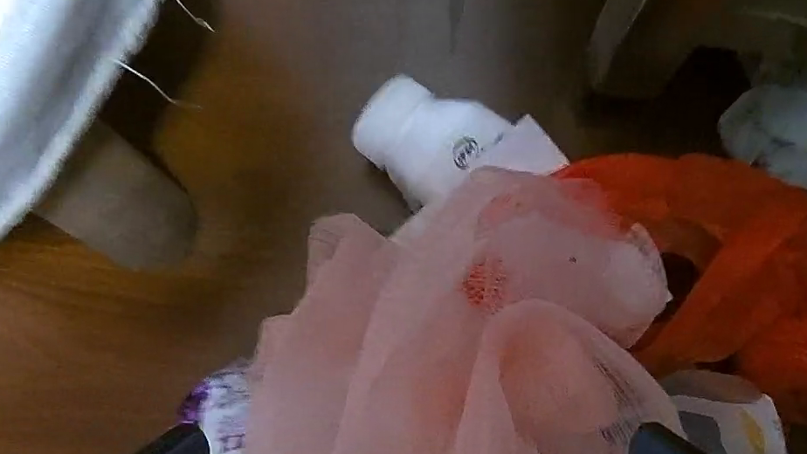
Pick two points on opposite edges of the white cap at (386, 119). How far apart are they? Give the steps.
True size ≈ 3.9 cm
Edge pixels: (362, 154), (414, 80)
Size in pixels = √((414 − 362)² + (154 − 80)²) = 90 px
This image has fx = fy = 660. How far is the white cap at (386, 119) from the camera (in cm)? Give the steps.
Distance from the camera = focal length × true size / size in pixels = 660 × 3.9 / 90 = 28.6 cm
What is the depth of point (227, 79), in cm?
31.9
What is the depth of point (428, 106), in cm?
26.6
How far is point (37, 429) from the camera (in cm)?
30.1
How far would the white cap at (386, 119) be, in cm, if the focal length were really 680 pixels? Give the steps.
Distance from the camera = focal length × true size / size in pixels = 680 × 3.9 / 90 = 29.5 cm
